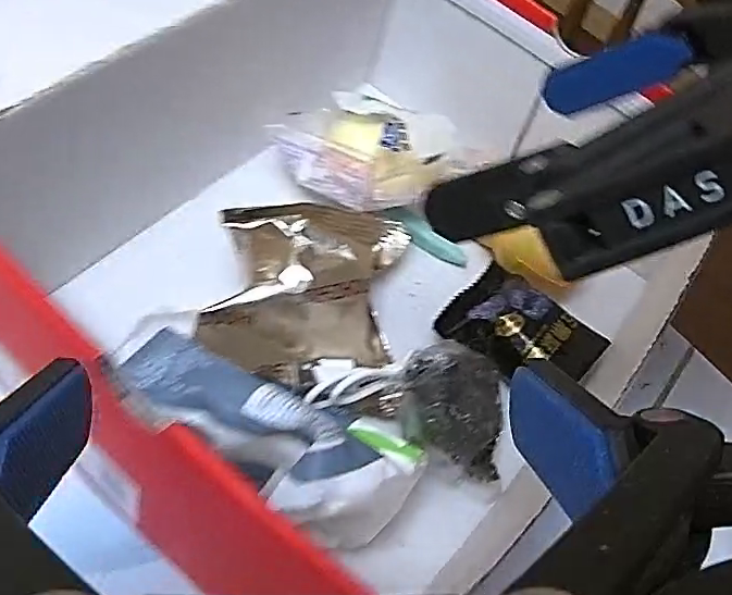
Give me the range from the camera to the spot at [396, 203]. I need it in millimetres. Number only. 365
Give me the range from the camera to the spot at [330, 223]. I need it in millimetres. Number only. 330
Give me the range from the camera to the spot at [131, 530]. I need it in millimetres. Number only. 283
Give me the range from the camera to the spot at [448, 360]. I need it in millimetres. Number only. 315
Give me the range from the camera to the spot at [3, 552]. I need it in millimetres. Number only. 69
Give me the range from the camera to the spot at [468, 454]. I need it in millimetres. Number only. 305
